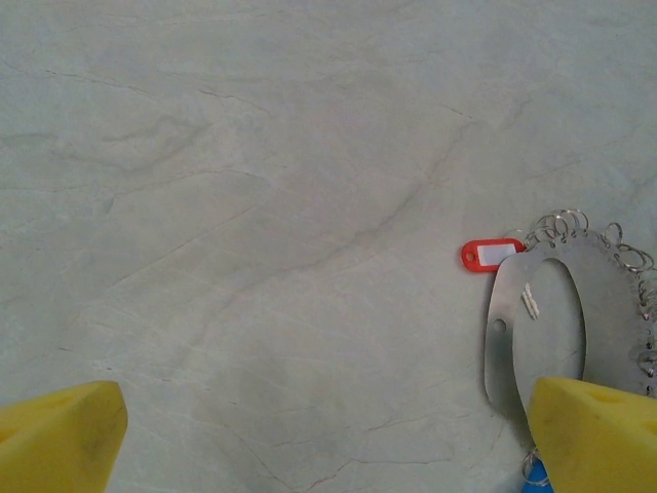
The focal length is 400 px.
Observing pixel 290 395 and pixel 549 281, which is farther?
pixel 549 281

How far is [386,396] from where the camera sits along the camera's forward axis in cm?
24.2

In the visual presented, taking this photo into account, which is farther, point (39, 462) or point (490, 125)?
point (490, 125)

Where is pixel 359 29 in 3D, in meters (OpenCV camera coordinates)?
(0.030, -0.176, 0.323)

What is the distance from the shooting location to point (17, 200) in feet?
0.801

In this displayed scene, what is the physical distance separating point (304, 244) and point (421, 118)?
0.137 m

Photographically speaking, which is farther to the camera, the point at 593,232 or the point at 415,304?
the point at 593,232

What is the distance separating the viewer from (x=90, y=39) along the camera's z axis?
0.933 feet

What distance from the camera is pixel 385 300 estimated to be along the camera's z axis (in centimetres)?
26.0

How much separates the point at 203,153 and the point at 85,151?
7.5 cm

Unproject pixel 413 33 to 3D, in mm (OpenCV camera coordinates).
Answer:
(75, -177, 330)

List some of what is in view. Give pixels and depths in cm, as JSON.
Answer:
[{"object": "red-headed key", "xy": [490, 255], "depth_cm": 27.8}]

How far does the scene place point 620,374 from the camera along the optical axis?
268 millimetres

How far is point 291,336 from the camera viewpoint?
0.244m

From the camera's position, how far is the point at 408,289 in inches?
10.40

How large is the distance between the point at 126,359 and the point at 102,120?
0.158 meters

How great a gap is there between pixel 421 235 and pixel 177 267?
16.1 cm

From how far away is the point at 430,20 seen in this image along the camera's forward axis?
33.7cm
